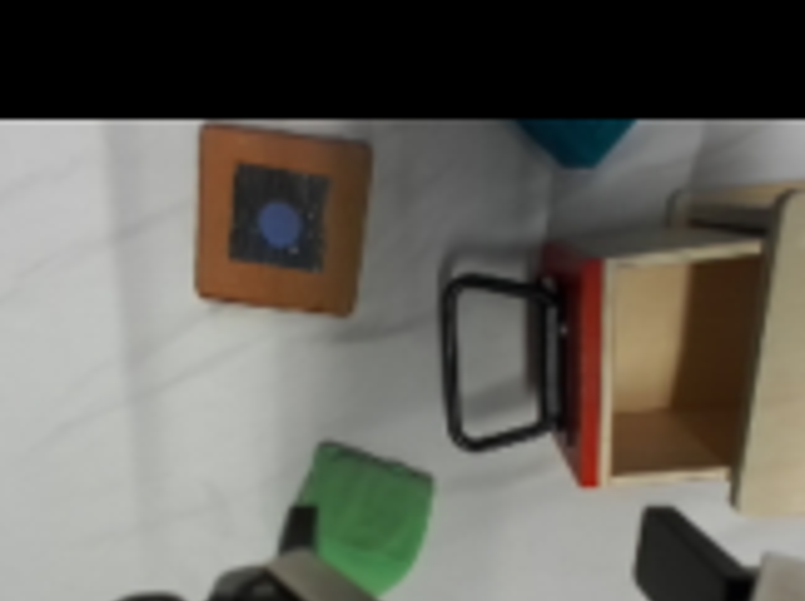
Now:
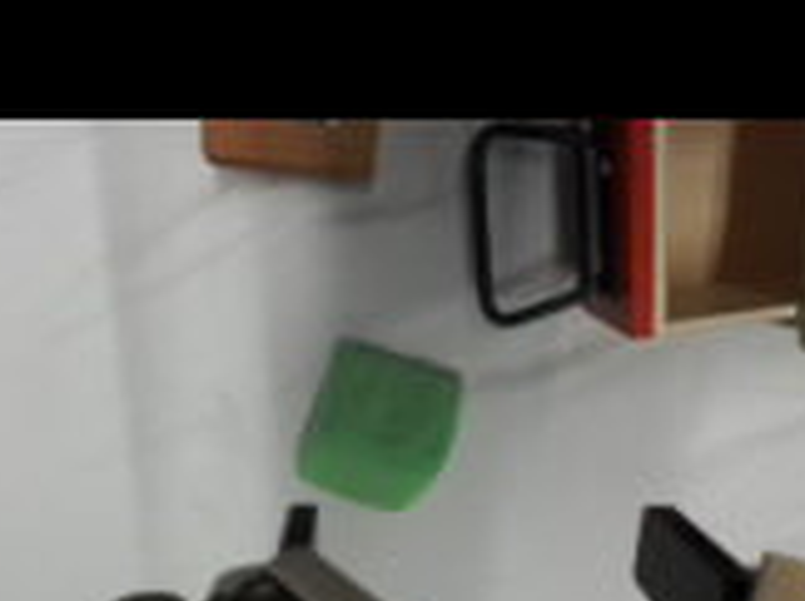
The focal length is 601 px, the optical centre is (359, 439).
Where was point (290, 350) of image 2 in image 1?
[275, 449]
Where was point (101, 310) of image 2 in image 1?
[102, 408]
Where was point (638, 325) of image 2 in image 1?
[585, 476]
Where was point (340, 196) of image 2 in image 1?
[324, 320]
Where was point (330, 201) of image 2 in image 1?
[315, 324]
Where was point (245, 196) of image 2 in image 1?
[238, 314]
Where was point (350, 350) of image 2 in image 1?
[330, 455]
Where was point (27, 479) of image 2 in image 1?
[29, 551]
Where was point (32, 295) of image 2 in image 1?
[38, 392]
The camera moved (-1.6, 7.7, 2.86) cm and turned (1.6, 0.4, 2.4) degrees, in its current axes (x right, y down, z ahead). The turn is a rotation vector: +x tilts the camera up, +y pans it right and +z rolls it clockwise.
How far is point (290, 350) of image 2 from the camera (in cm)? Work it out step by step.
Same point in image 1: (275, 449)
Lens distortion: small
Corrected for the turn = (275, 449) rotated by (-1.6, -0.4, -2.4) degrees = (271, 469)
Shift in y = 469 − 350 = 119 px
Pixels from centre = 469 − 439 = 30 px
Depth = (focal length × move down − pixels from centre × move ahead) ÷ shift = (601 × 7.7 − 30 × 2.86) ÷ 119 = (4627.7 − 85.8) ÷ 119 = 4541.9 ÷ 119 = 38.2 cm
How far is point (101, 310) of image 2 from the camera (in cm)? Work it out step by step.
Same point in image 1: (102, 408)
Lens distortion: small
Corrected for the turn = (102, 408) rotated by (-1.6, -0.4, -2.4) degrees = (97, 436)
Shift in y = 436 − 310 = 126 px
Pixels from centre = 436 − 439 = -3 px
Depth = (focal length × move down − pixels from centre × move ahead) ÷ shift = (601 × 7.7 − (-3) × 2.86) ÷ 126 = (4627.7 − (-8.58)) ÷ 126 = 4636.28 ÷ 126 = 36.8 cm
